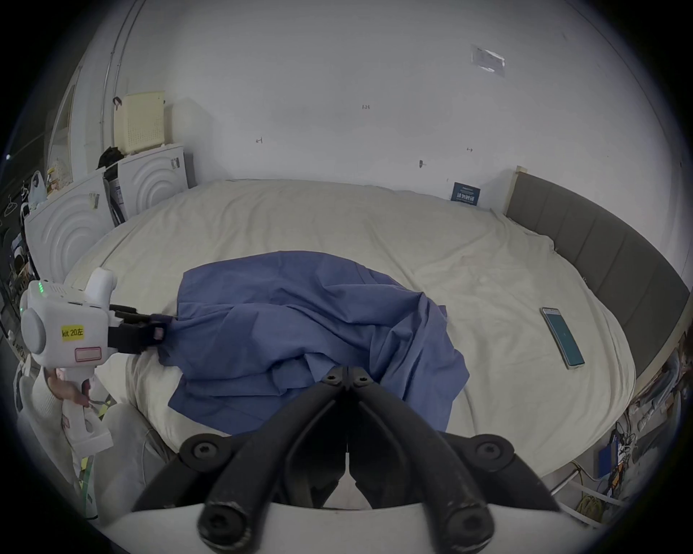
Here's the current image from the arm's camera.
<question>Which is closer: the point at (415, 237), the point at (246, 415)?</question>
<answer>The point at (246, 415) is closer.</answer>
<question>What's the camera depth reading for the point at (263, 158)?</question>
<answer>Depth: 1086 millimetres.</answer>
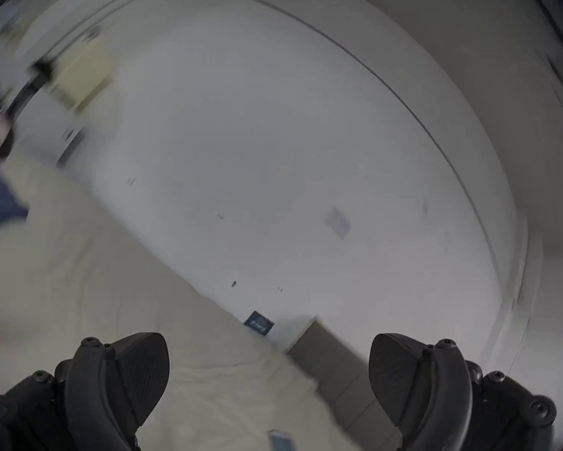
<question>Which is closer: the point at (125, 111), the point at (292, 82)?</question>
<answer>The point at (125, 111) is closer.</answer>
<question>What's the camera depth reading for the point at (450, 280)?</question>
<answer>Depth: 1857 millimetres.</answer>
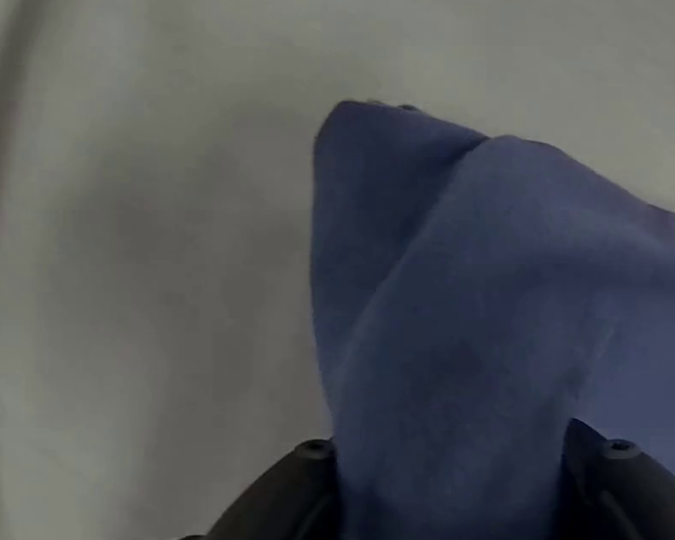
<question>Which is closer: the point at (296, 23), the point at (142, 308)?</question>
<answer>The point at (142, 308) is closer.</answer>
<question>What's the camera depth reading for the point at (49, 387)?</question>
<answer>Depth: 138 millimetres.</answer>
